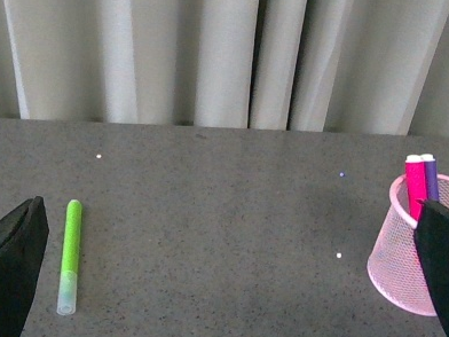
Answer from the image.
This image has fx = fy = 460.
the lime-green marker relative to the jaws, all three axes please
=> Left by 4.7 in; down by 10.0 in; forward by 10.2 in.
Relative to the gripper, how far over to the left or right is the pink pen?
=> Right by 7.5 in.
gripper pushed 6 in where it points... still short of the pink pen? Return a boolean.
=> True
